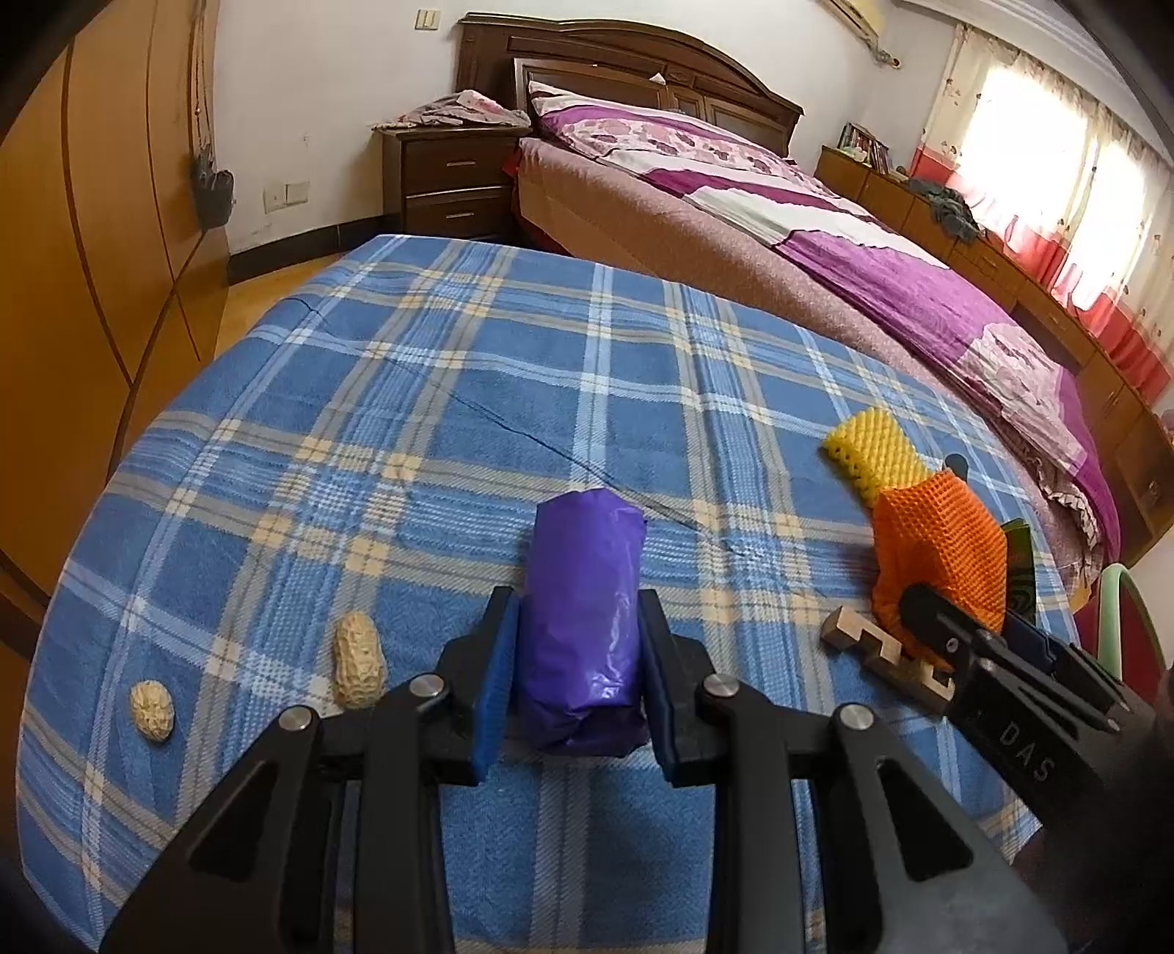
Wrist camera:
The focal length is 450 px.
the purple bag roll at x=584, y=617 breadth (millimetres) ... 30
